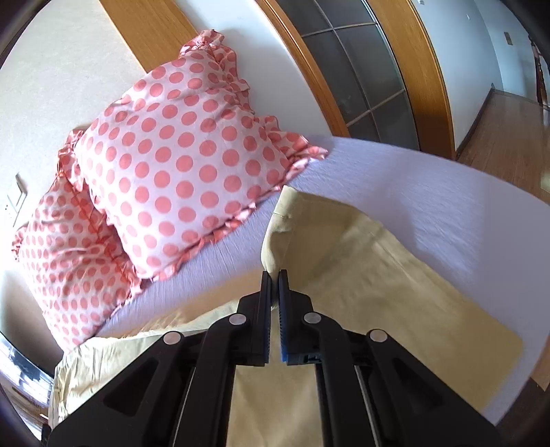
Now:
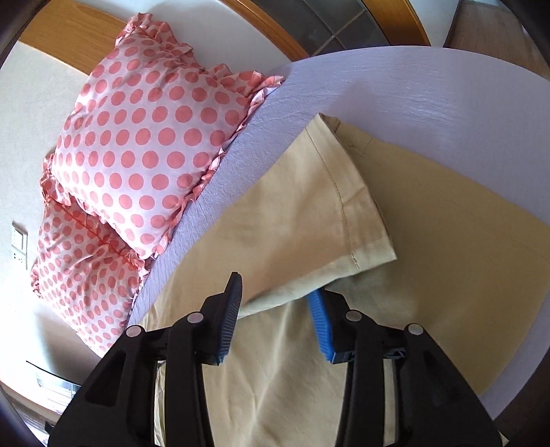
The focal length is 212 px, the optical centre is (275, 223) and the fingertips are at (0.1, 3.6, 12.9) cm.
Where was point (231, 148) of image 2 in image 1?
[263, 206]
